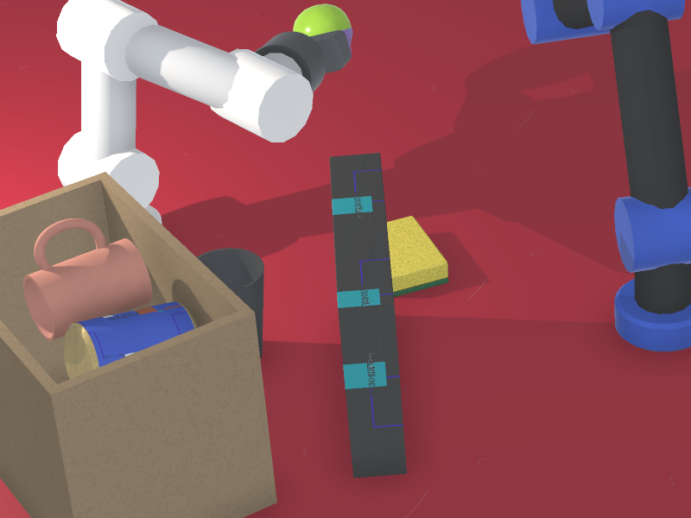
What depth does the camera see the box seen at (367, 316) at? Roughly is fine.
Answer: 2.0 metres, roughly.
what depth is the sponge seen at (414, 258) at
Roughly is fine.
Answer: I'd estimate 2.4 metres.
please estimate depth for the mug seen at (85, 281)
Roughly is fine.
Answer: 2.1 metres or so.
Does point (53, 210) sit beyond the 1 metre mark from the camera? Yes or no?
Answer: Yes
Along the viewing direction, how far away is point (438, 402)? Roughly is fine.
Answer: Its depth is about 2.2 metres.
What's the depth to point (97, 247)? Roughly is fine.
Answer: That's 2.1 metres.
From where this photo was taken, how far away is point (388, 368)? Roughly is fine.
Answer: The depth is 2.0 metres.
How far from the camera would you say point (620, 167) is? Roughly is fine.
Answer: Estimated at 2.5 metres.
